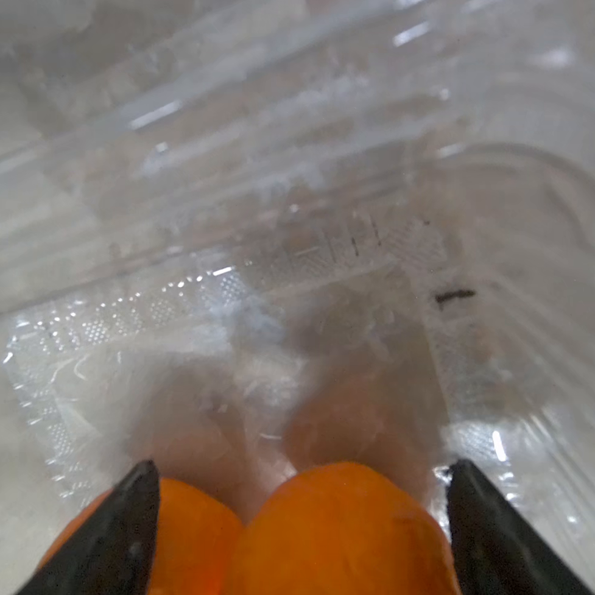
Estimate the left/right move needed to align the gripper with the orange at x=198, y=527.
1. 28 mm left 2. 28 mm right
1
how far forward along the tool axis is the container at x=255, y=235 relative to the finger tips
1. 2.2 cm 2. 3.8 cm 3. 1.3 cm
2
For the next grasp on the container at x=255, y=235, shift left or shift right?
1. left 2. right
1
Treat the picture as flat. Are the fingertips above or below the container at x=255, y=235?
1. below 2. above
1
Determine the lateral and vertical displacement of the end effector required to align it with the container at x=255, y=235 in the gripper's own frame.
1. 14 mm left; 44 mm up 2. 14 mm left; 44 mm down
1
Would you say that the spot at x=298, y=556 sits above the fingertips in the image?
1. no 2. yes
1
